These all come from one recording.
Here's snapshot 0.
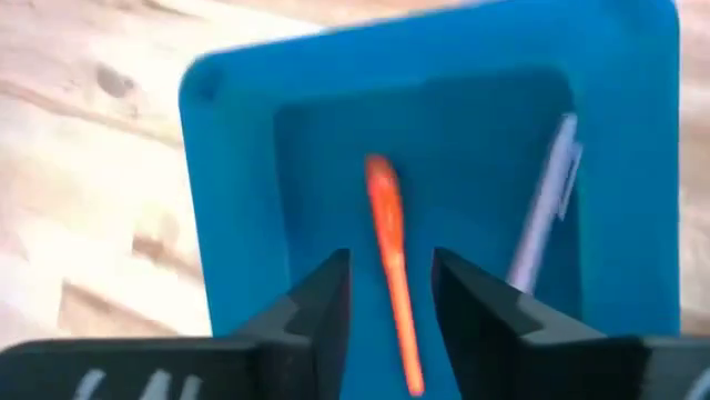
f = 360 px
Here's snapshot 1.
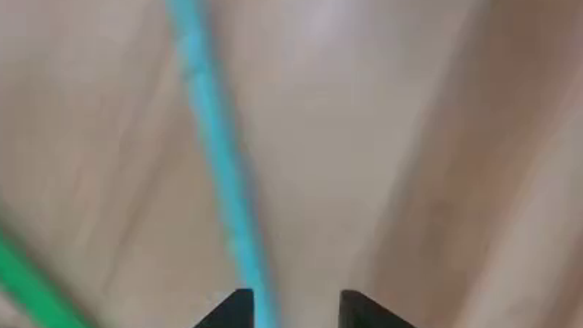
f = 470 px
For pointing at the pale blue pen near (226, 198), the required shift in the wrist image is up.
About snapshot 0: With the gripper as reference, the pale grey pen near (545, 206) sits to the right.
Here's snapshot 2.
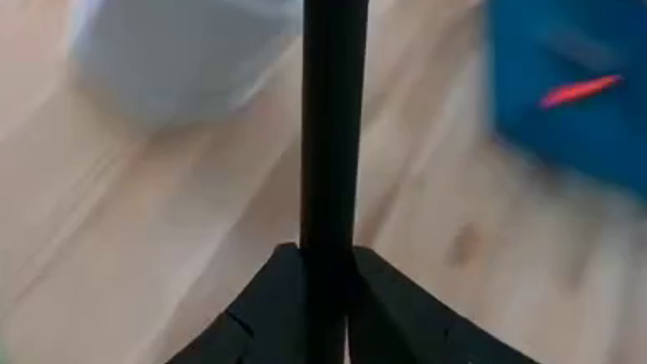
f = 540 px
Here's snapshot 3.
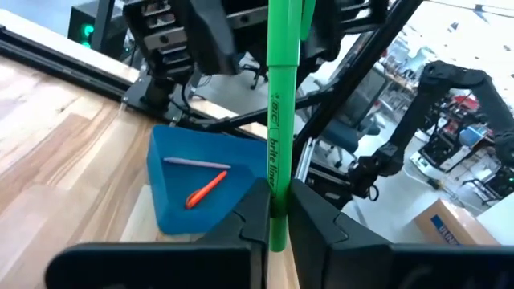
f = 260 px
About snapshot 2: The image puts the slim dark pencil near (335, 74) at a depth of 87 millimetres.
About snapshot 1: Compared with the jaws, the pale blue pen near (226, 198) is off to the left.
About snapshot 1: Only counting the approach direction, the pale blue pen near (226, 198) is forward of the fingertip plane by 37 millimetres.
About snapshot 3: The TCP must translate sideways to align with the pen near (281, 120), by 2 millimetres to the left.
